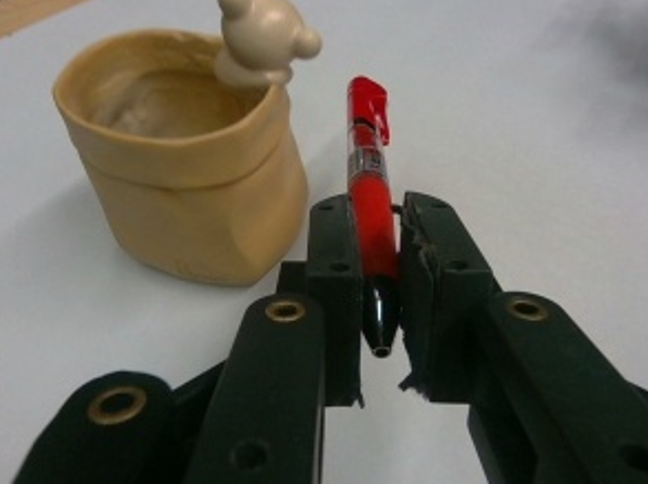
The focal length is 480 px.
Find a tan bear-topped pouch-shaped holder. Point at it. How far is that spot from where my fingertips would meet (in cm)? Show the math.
Where the fingertips would meet: at (372, 251), depth ≈ 11.4 cm
Tan bear-topped pouch-shaped holder: at (215, 235), depth ≈ 17.2 cm
Ahead = object depth - fingertip depth = 17.2 - 11.4 = 5.8 cm
Right of the fingertips ≈ -5.1 cm
Down from the fingertips ≈ -0.2 cm
Distance = √(ahead² + right² + down²) = √(5.8² + (-5.1)² + (-0.2)²) = 7.7 cm
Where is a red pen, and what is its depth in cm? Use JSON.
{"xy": [368, 131], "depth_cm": 15.5}
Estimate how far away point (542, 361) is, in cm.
6.2
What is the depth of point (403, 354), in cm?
18.4
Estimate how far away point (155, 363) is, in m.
0.179
